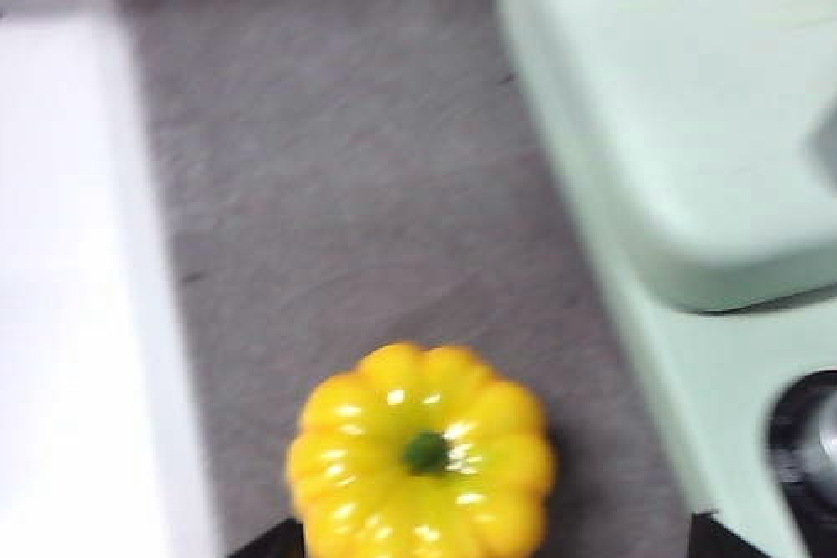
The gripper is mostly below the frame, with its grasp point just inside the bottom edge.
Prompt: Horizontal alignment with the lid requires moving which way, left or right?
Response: Right, that's it.

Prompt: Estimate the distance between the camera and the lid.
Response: Roughly 0.215 metres.

